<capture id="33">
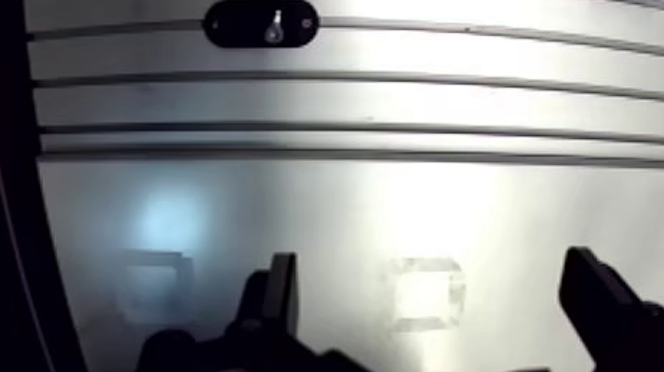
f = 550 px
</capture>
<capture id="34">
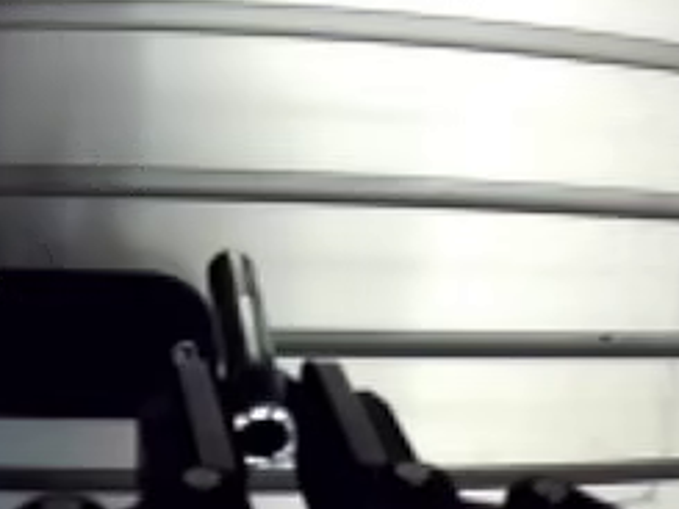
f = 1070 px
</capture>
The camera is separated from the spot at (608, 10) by 328 millimeters.
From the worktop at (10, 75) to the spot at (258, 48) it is 73 millimeters.
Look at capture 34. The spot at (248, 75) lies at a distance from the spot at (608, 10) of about 119 millimeters.
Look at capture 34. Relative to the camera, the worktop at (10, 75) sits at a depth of 291 millimeters.
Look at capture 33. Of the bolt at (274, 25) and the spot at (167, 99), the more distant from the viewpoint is the spot at (167, 99).
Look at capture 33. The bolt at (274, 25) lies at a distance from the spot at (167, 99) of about 141 millimeters.
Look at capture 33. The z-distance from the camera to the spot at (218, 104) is 518 millimeters.
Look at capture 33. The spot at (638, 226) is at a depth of 569 millimeters.
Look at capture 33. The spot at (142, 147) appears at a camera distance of 532 millimeters.
